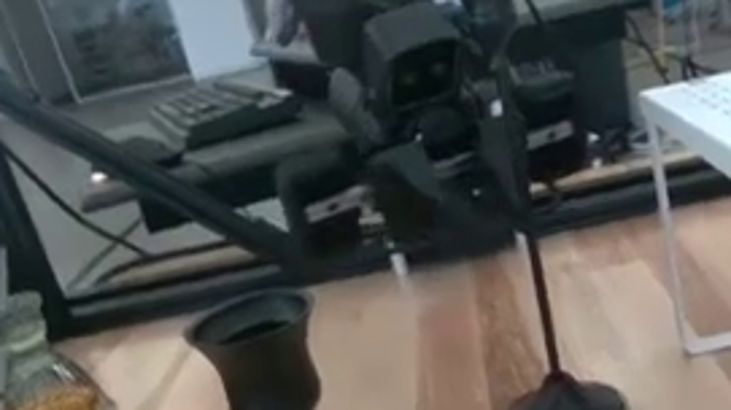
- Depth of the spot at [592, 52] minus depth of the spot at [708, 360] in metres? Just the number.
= 0.740
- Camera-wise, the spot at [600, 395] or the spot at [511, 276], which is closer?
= spot at [600, 395]
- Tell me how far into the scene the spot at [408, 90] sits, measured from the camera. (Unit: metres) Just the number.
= 0.487
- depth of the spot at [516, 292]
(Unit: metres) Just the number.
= 0.633
